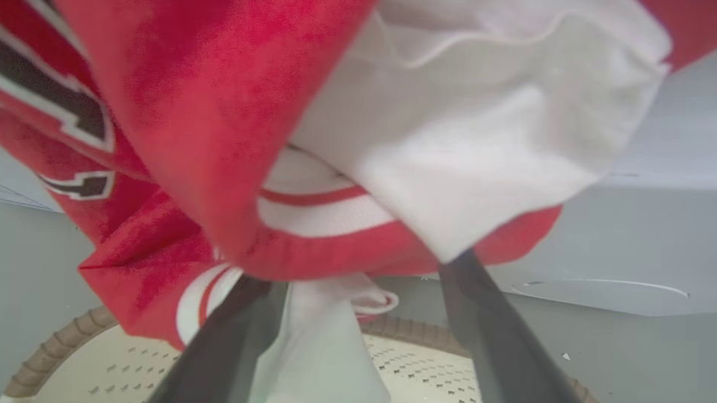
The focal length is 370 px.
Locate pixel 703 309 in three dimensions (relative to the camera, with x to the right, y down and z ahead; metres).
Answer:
(0.260, 0.081, 0.254)

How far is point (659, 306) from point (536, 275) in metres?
0.12

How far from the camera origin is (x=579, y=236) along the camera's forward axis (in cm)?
17.3

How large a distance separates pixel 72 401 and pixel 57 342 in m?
0.04

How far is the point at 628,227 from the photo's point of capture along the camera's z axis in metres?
0.15

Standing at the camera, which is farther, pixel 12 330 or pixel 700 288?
pixel 12 330

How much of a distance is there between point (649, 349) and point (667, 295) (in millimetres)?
165

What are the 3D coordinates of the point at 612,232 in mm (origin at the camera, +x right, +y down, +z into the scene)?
(117, 14, 163)

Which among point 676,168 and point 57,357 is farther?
point 57,357

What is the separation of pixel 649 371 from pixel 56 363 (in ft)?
1.59

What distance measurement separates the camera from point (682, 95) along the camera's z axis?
0.11 meters

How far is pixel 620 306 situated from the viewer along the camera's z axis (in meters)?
0.29

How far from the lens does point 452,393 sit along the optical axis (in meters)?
0.28

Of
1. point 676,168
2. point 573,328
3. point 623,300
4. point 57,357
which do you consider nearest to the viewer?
point 676,168

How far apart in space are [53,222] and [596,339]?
53.2cm

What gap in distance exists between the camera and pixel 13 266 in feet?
1.03

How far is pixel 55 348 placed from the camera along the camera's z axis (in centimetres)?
17.4

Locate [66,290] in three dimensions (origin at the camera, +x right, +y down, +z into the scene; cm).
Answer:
(-25.0, 7.6, 31.1)

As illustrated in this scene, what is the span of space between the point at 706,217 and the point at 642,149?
48 millimetres

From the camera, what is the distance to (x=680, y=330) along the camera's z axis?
1.193 feet

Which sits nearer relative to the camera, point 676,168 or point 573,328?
point 676,168

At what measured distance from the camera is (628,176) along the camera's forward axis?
0.402 feet

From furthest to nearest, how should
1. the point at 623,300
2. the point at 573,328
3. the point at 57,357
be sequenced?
the point at 573,328 > the point at 623,300 > the point at 57,357
